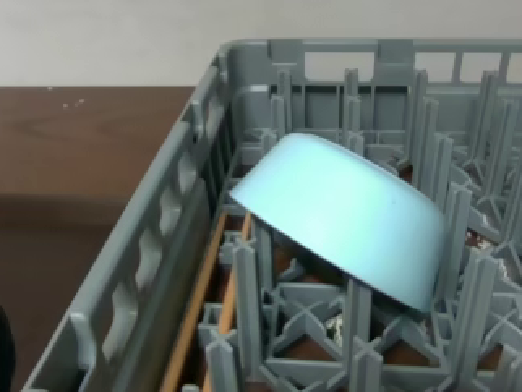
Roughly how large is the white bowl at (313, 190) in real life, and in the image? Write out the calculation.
Actual span ≈ 9.9 cm
Edge pixels: (262, 159), (438, 265)
Span in the image = √((438 - 262)² + (265 - 159)²) = 205 px
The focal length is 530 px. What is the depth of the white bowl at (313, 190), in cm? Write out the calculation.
Distance = focal length · actual span / span in the image = 530 · 9.9 / 205 = 25.6 cm
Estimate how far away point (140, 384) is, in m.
0.24
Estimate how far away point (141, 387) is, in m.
0.24
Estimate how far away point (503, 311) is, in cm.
29.9
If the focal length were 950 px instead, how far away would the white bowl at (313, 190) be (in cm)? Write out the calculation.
Distance = focal length · actual span / span in the image = 950 · 9.9 / 205 = 45.9 cm
